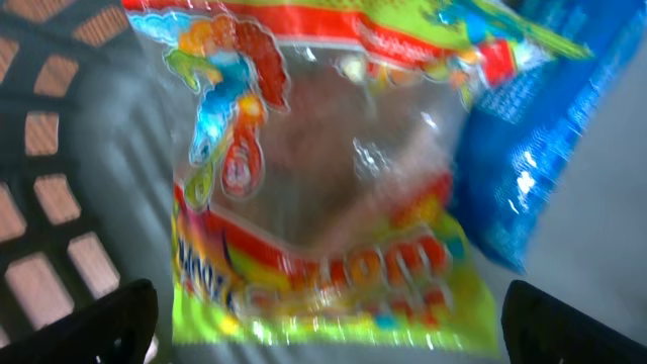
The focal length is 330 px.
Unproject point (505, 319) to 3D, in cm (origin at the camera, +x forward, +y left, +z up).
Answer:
(8.8, -4.9, -3.7)

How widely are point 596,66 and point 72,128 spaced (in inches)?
8.10

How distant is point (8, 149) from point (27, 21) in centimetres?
4.9

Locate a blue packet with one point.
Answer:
(547, 131)

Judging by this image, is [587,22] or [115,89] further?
[115,89]

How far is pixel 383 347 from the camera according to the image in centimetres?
16.1

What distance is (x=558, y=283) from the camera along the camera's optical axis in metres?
0.15

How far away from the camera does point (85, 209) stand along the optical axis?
148 millimetres

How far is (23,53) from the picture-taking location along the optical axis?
0.379 ft

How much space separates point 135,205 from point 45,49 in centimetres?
7.4

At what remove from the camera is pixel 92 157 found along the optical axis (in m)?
0.15

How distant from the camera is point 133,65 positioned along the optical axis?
14.7 cm

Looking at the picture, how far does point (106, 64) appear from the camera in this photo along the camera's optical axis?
0.467ft

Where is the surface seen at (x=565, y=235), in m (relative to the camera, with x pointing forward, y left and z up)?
(0.145, -0.107, -0.023)

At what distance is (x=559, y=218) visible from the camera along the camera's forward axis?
0.475 ft

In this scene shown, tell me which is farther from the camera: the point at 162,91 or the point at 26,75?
the point at 162,91

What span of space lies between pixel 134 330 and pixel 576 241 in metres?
0.17

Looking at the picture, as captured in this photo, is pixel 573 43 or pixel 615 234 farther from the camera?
pixel 615 234
